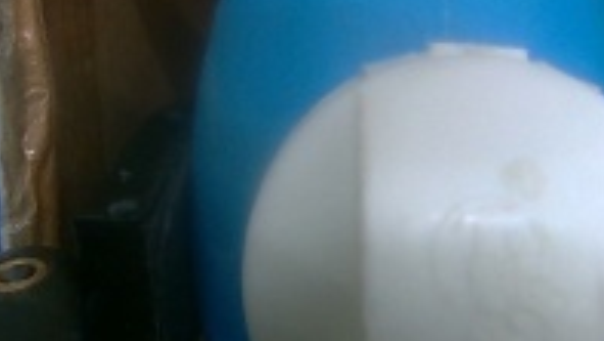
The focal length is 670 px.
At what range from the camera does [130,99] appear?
9.7 centimetres

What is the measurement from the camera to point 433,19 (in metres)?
0.062

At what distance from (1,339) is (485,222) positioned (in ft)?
0.141

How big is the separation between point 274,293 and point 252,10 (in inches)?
1.20

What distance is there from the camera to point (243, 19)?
0.072 m

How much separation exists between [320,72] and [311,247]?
0.018 metres

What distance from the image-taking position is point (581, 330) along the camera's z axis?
5.1 centimetres

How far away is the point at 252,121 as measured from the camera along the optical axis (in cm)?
6.9

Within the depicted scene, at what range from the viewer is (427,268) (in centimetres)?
5.1

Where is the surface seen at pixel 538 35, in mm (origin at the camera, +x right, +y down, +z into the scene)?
(23, -13, 63)

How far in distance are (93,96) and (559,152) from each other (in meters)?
0.056

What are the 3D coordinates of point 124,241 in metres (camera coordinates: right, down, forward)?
(-0.018, 0.007, 0.069)

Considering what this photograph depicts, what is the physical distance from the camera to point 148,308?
0.072 meters

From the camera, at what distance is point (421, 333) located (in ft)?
0.170

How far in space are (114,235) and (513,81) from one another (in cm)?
4.2

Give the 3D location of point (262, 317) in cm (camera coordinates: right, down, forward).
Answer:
(-0.3, 1.3, 5.9)

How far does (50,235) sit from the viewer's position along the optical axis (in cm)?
7.3
